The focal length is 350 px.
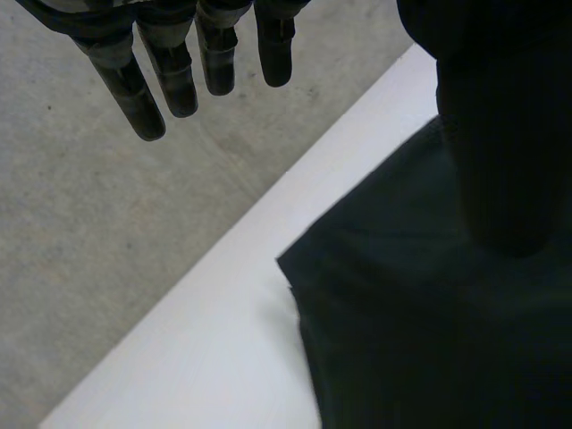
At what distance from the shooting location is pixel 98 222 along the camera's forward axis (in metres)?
0.532

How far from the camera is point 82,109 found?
505 mm

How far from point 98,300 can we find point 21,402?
180mm

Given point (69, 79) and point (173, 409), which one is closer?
point (173, 409)

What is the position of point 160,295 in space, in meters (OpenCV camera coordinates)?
(-0.210, 0.130, 0.582)

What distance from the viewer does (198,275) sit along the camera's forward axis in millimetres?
547

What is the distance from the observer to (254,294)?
38.0 centimetres

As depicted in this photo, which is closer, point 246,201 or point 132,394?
point 132,394

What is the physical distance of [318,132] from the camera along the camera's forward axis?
66.5 cm

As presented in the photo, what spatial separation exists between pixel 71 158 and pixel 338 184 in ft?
1.265

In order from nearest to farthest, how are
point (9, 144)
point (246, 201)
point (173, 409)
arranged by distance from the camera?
point (173, 409)
point (9, 144)
point (246, 201)

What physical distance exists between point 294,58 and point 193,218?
337mm

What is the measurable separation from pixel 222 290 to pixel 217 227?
7.35 inches

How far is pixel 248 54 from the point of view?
59.3 centimetres

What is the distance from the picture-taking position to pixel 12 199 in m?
0.484

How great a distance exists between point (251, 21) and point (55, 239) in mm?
465

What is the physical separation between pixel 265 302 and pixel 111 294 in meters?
0.328

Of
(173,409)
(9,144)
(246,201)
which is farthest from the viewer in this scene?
(246,201)

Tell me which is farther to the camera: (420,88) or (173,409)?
(420,88)

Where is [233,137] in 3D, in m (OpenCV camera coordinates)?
(-0.091, -0.138, 0.601)

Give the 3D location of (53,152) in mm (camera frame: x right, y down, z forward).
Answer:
(-334, -93, 497)

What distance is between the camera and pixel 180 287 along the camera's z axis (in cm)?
56.4

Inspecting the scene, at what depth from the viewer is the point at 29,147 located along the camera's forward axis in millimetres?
485
